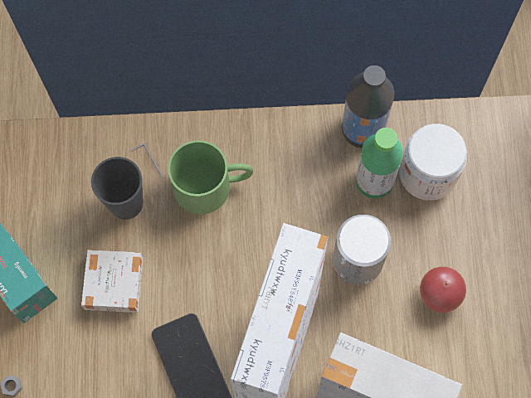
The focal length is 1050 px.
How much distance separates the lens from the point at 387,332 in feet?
4.903

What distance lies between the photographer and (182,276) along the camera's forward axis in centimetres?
152.3

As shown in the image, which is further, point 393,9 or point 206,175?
point 393,9

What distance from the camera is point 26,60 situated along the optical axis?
256.0cm

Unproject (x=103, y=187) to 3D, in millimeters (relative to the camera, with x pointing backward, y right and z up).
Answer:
(-1512, -235, 16)

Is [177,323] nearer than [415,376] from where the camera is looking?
No

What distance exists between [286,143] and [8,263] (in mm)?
448

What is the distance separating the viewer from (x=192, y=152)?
1.534m

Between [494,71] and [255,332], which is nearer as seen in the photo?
[255,332]

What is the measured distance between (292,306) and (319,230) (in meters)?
0.361

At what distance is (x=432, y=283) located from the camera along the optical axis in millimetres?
1460

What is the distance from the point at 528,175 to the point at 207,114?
0.495 metres

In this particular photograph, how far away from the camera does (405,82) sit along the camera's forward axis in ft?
7.356

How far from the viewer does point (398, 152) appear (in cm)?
143.8

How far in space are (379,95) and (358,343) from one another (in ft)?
1.179

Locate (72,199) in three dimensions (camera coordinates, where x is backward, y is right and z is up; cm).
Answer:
(-156.2, -28.8, -0.1)

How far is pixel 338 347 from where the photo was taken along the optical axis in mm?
1284
